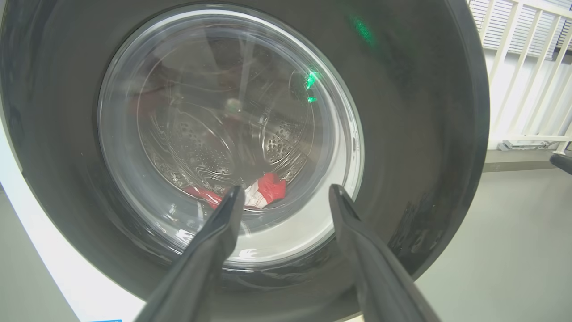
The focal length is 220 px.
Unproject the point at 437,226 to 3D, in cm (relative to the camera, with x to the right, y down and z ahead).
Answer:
(16.0, 5.7, 22.6)

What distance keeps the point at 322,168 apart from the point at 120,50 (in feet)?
1.03

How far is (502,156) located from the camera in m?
1.51

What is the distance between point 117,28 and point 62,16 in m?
0.05

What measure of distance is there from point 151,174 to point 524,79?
6.990ft

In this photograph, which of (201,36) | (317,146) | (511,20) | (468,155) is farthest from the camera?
(511,20)

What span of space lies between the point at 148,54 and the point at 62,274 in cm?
37.8

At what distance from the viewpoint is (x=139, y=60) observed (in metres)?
0.26

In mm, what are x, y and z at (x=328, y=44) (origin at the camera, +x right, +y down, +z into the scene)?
(52, -156, 260)

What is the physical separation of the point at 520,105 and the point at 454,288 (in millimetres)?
1585

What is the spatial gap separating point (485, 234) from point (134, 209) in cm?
124.0

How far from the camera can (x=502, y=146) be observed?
61.90 inches

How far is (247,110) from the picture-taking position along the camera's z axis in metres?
0.35

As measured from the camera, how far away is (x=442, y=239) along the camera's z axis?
0.22 meters

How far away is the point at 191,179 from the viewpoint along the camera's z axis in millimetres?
389

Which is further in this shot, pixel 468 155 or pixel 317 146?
pixel 317 146

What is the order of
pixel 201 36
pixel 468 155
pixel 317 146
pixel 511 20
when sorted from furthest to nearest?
pixel 511 20
pixel 317 146
pixel 201 36
pixel 468 155

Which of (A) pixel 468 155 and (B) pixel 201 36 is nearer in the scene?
(A) pixel 468 155

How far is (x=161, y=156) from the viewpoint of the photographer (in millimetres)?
355

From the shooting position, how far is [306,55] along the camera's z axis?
0.29 metres

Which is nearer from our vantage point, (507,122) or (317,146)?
(317,146)

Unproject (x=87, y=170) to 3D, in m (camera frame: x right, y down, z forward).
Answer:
(-0.262, -0.004, 0.276)

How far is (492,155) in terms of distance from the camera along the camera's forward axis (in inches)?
59.99
